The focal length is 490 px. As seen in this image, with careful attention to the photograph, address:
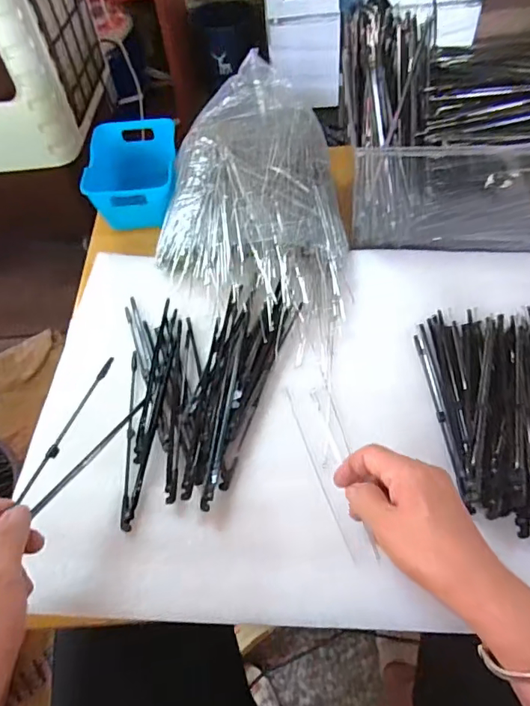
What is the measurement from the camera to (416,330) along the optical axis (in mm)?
489

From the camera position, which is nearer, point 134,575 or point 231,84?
point 134,575

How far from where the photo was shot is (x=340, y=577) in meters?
0.365

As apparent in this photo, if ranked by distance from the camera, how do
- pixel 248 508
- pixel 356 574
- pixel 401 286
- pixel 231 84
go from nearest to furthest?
pixel 356 574
pixel 248 508
pixel 401 286
pixel 231 84

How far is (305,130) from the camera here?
1.986 feet

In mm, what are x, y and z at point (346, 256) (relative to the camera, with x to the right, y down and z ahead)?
(90, -108, 540)

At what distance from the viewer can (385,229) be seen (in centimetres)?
54.1

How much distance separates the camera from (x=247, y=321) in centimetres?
49.5

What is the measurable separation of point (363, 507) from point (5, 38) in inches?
37.05

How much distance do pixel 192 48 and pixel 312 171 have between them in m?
1.517

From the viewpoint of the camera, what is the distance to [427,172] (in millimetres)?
515

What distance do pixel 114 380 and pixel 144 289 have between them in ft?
0.394

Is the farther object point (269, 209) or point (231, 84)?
point (231, 84)

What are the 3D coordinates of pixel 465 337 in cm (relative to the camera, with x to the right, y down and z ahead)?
(19.7, -1.5, 47.6)

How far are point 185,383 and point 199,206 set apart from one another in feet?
0.670

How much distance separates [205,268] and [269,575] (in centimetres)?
30.1

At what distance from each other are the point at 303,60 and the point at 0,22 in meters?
0.856

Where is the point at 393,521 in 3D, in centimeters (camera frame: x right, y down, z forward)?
(8.5, 11.1, 32.1)

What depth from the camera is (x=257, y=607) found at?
0.362 m

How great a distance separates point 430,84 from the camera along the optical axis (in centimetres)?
49.8

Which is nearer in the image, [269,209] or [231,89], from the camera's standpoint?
[269,209]

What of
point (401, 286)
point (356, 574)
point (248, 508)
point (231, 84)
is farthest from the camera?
point (231, 84)

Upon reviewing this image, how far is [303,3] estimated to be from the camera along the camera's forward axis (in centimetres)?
130.9
